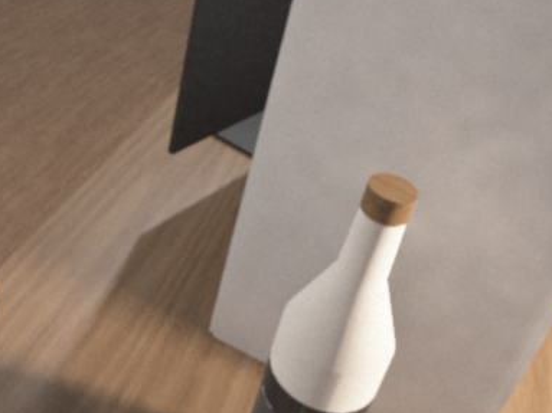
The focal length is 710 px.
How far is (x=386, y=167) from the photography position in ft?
1.775

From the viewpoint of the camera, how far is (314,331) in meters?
0.445

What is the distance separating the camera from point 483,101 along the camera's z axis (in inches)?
19.21

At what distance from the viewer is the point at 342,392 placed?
0.453 metres

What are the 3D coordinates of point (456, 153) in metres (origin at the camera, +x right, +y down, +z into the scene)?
(0.130, -0.039, 0.513)

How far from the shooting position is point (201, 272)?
2.528 feet

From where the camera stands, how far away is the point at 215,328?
69.5 cm

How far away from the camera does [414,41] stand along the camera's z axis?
48.8 centimetres

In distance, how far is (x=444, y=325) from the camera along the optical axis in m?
0.586
